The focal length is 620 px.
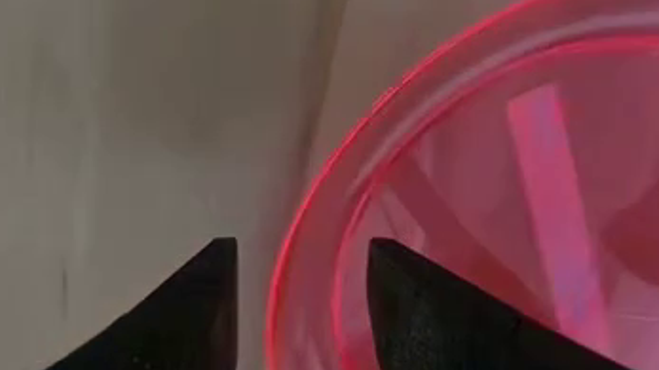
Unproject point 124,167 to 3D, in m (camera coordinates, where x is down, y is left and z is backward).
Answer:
(-0.004, 0.046, -0.133)

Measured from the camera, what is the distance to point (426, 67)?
139mm

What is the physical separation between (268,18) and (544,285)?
101mm

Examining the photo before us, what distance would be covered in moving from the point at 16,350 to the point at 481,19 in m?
0.136

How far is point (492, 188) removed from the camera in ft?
0.511

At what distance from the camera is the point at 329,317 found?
162mm

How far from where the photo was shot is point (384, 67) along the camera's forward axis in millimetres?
137

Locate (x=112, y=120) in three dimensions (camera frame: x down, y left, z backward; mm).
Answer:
(-14, 47, -128)

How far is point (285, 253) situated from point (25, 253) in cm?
6.2

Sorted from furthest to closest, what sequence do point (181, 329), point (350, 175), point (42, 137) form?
point (350, 175), point (42, 137), point (181, 329)

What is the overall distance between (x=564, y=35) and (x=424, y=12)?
0.110 ft

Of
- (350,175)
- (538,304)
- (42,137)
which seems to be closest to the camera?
(42,137)

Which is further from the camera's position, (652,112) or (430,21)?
(652,112)

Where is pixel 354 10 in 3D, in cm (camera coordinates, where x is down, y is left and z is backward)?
(-3.7, -0.5, -13.0)

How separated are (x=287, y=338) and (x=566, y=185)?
0.263ft

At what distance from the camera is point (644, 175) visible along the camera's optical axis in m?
0.162

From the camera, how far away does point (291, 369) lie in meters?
0.167

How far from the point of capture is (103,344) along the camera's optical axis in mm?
65

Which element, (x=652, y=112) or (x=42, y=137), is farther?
(x=652, y=112)

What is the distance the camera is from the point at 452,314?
0.077m

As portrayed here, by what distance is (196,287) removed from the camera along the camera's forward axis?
0.267ft

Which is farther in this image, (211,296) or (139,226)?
(139,226)

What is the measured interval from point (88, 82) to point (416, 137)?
2.94 inches
